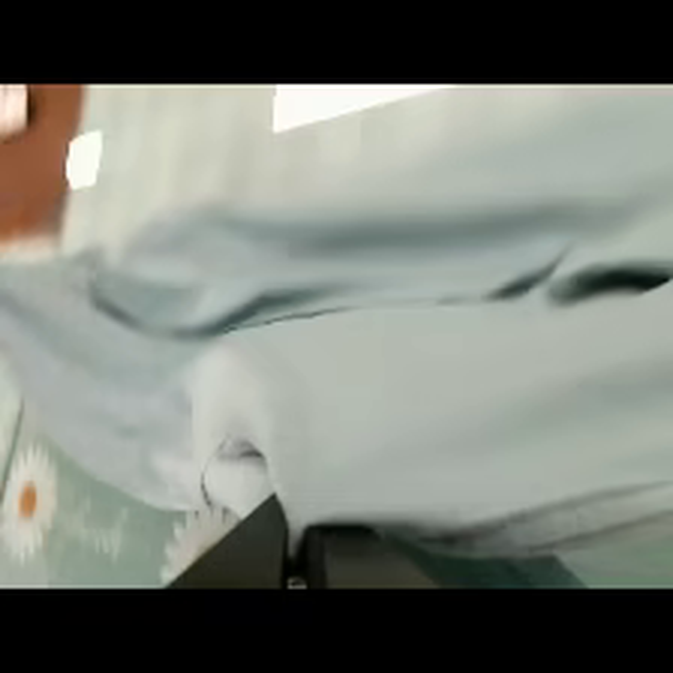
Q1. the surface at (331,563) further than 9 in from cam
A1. no

